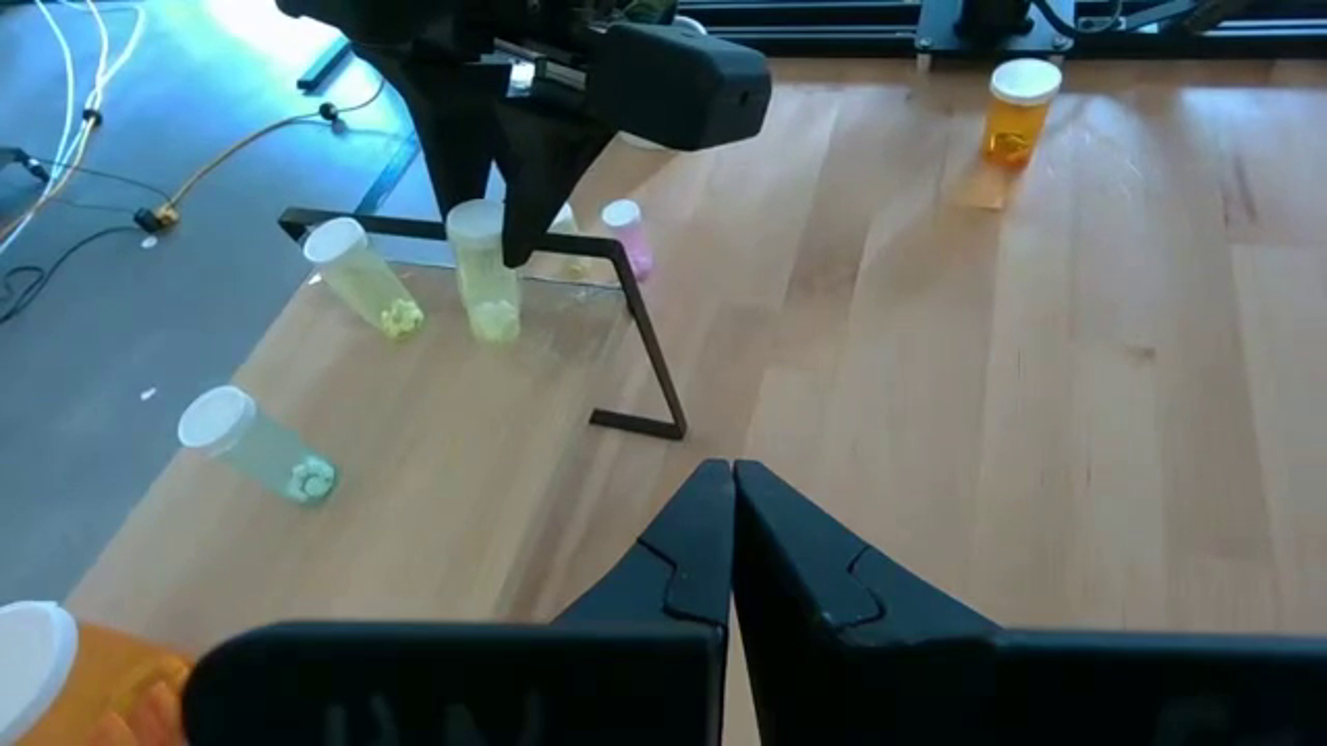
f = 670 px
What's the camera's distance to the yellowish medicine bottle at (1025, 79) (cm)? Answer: Approximately 48 centimetres.
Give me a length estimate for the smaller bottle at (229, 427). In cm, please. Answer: Approximately 6 centimetres.
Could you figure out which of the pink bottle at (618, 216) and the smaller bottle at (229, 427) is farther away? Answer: The pink bottle.
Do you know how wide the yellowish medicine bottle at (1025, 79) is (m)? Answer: Approximately 0.04 metres.
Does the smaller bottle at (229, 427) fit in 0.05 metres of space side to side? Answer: Yep.
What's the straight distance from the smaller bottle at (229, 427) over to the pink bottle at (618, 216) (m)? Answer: Approximately 0.30 metres.
